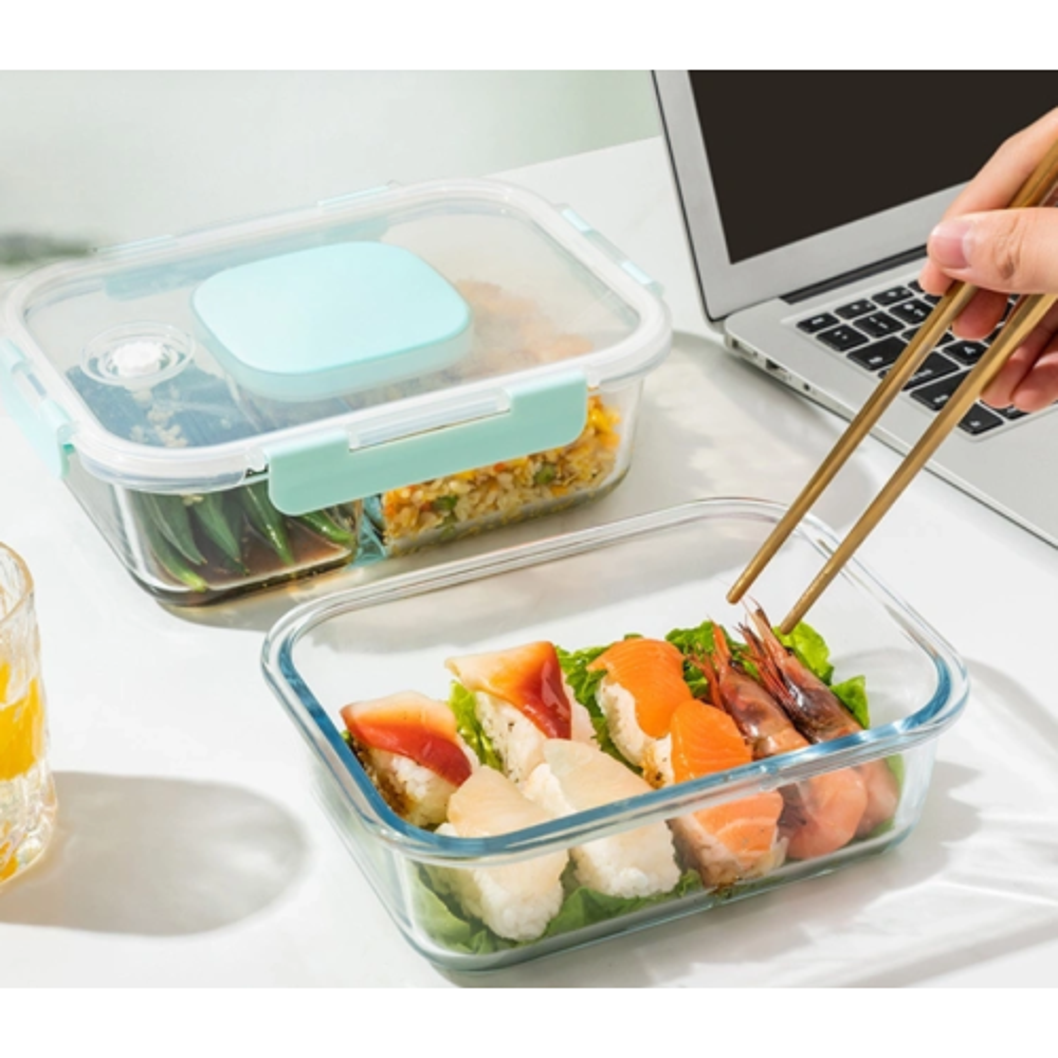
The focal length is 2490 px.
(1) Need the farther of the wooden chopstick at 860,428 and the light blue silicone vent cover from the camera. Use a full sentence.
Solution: As for the wooden chopstick at 860,428 and the light blue silicone vent cover, the farther away is the light blue silicone vent cover.
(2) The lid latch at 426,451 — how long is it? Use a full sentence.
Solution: The length of the lid latch at 426,451 is about 0.108 meters.
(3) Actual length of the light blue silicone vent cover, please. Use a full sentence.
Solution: Physically, the light blue silicone vent cover is about 0.093 meters in length.
